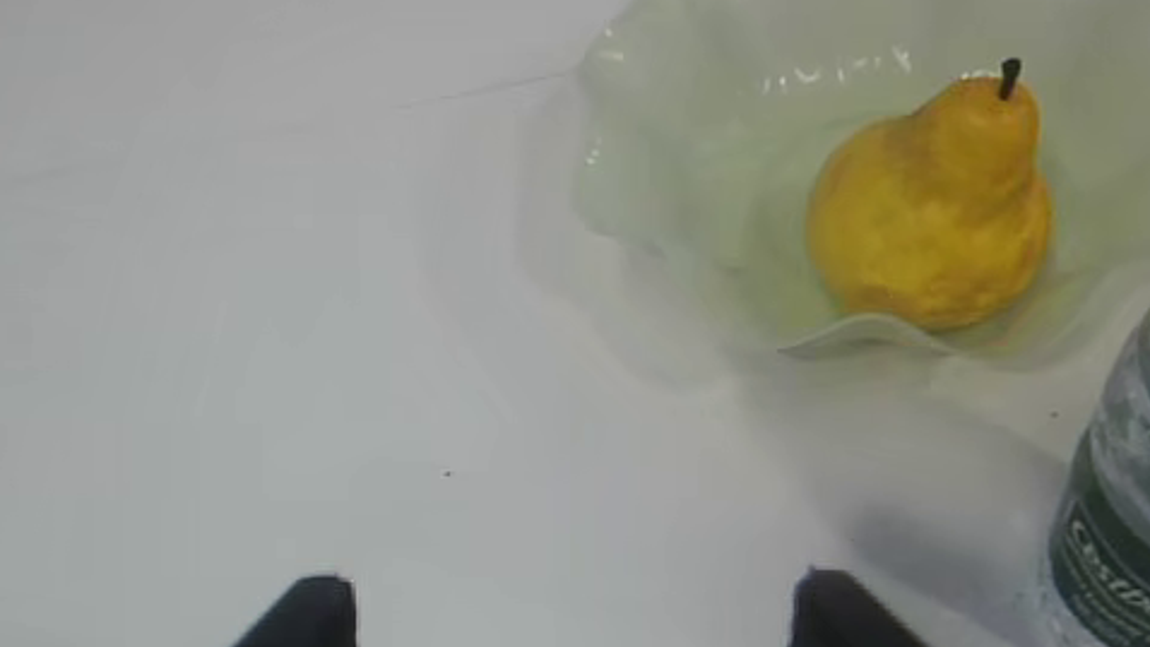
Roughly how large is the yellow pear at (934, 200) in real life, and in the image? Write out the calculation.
Physical span ≈ 6.7 cm
Endpoints: (894, 118), (990, 315)
Apparent span = √((990 - 894)² + (315 - 118)²) = 219 px
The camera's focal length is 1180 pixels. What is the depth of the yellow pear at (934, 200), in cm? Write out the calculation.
Depth = focal length × physical span / apparent span = 1180 × 6.7 / 219 = 36.1 cm
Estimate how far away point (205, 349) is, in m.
0.44
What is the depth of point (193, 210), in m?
0.49
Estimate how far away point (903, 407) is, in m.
0.38
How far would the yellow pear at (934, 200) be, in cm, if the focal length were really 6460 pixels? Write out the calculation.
Depth = focal length × physical span / apparent span = 6460 × 6.7 / 219 = 197.6 cm
